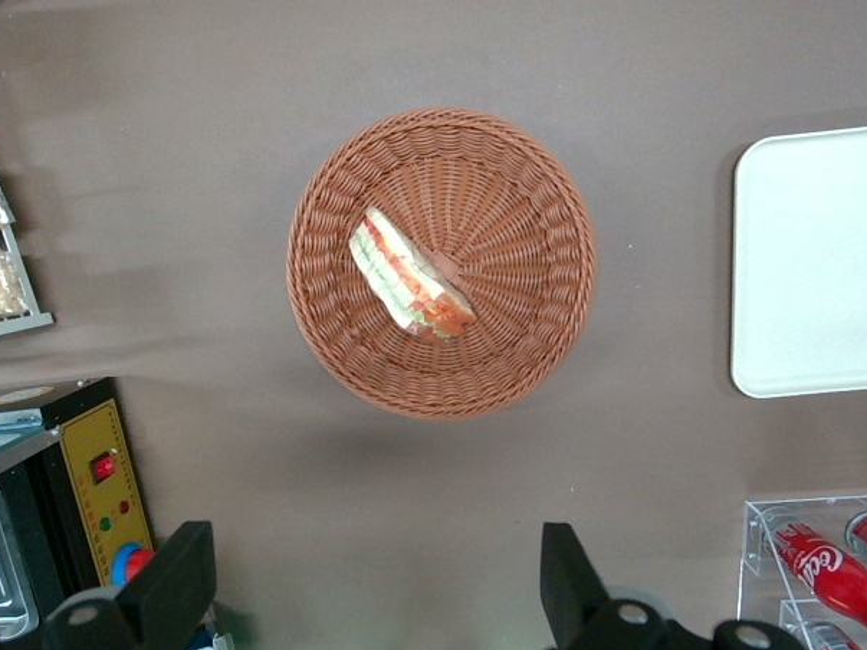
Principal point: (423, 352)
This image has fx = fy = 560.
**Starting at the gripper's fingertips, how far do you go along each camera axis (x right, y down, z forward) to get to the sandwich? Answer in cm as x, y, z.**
(-0.2, -11.9, 31.5)

